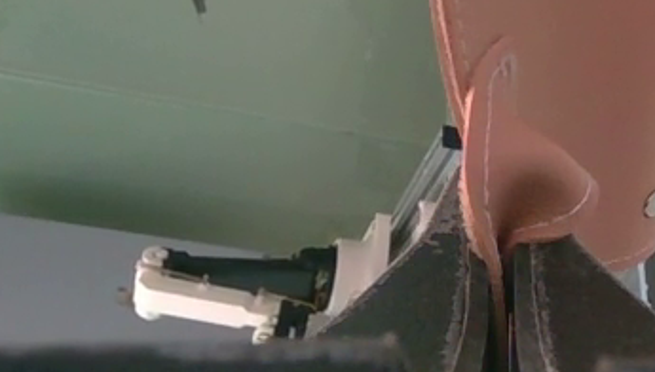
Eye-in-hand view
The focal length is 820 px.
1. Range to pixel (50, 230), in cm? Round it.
227cm from the camera.
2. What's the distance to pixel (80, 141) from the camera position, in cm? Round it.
The depth is 207cm.
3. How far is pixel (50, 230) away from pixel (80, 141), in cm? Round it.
Roughly 32cm.
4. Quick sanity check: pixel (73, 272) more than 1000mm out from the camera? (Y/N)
Y.
